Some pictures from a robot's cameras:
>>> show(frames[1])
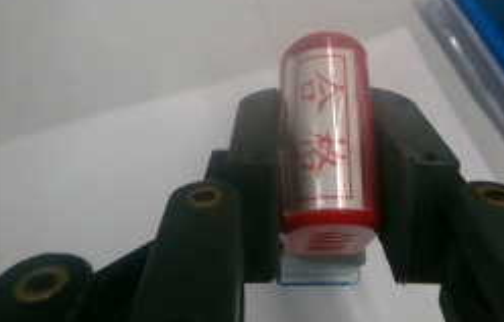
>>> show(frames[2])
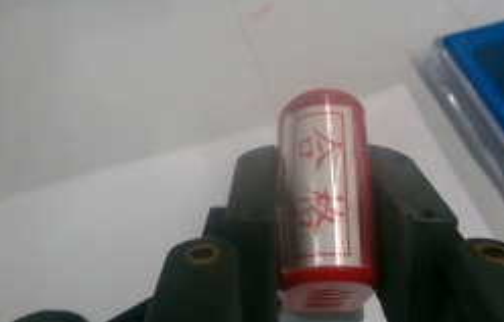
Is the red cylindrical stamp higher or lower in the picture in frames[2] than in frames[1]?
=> lower
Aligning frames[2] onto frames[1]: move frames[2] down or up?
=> up
